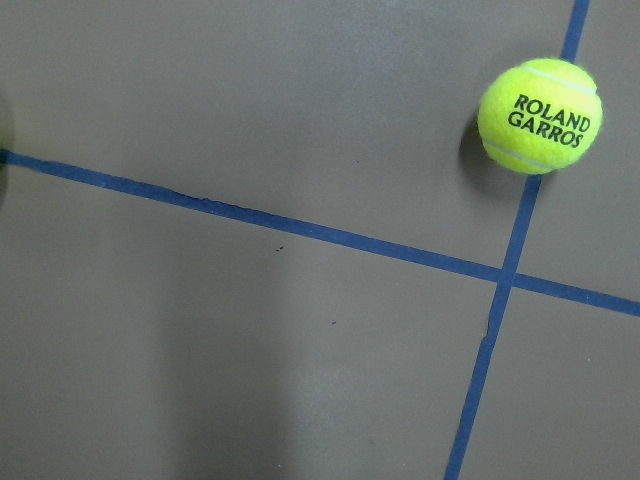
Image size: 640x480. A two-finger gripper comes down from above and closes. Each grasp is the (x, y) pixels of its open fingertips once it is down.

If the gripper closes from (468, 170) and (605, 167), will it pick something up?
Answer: No

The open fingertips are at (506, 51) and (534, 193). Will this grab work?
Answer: Yes

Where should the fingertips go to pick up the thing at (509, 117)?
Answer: [[507, 51], [558, 186]]

